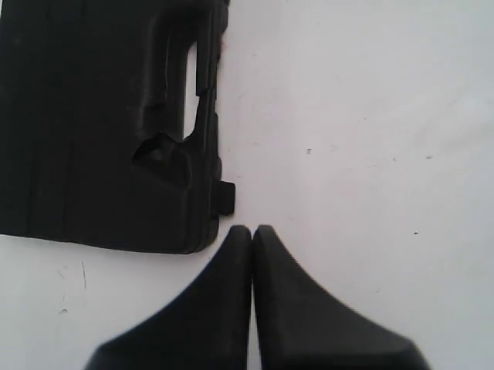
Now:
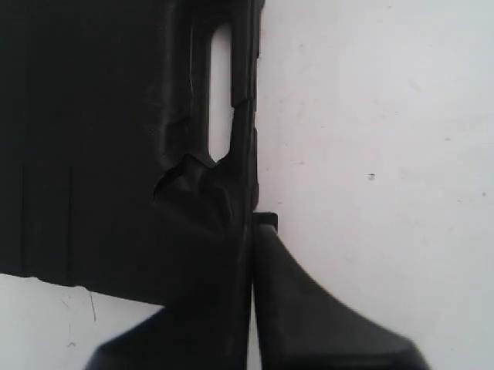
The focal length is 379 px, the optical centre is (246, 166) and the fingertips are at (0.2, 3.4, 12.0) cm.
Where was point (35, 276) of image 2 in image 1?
[36, 235]
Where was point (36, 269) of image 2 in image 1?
[38, 229]
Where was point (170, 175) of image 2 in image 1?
[147, 147]
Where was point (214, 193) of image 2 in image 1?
[180, 159]
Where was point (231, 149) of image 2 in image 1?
[195, 128]
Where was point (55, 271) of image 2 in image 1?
[53, 229]
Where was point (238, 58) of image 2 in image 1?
[201, 57]
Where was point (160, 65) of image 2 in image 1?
[141, 62]
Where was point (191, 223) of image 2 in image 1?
[161, 182]
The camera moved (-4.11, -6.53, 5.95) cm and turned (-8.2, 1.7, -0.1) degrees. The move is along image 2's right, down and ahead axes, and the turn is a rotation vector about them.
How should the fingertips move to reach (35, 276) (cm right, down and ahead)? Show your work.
Match in image 1: (36, 235)
Lens distortion: small
Corrected for the turn = (36, 235) rotated by (8.2, -1.7, 0.1) degrees = (24, 180)
Shift in y = 180 − 276 = -96 px
Pixels from centre = 180 − 166 = 14 px
Depth = (focal length × move down − pixels from centre × move ahead) / shift = (379 × (-6.53) − 14 × 5.95) / (-96) = (-2474.87 − 83.3) / (-96) = -2558.17 / (-96) = 26.6 cm
Right of the camera ≈ -14.6 cm
Down from the camera ≈ 7.6 cm
From the fingertips = (right, down, depth) − fingertips = (-14.6, 7.6, 26.6) − (0.2, 3.4, 12.0) = (-14.8, 4.2, 14.6) cm
Would the fingertips close on that exact spot? no
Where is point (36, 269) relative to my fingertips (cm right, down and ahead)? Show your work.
Match in image 1: (38, 229)
Lens distortion: small
Corrected for the turn = (38, 229) rotated by (8.2, -1.7, 0.1) degrees = (26, 174)
Shift in y = 174 − 269 = -95 px
Pixels from centre = 174 − 166 = 8 px
Depth = (focal length × move down − pixels from centre × move ahead) / shift = (379 × (-6.53) − 8 × 5.95) / (-95) = (-2474.87 − 47.6) / (-95) = -2522.47 / (-95) = 26.6 cm
Right of the camera ≈ -14.5 cm
Down from the camera ≈ 7.1 cm
From the fingertips = (right, down, depth) − fingertips = (-14.5, 7.1, 26.6) − (0.2, 3.4, 12.0) = (-14.7, 3.7, 14.6) cm
Would the fingertips close on that exact spot? no
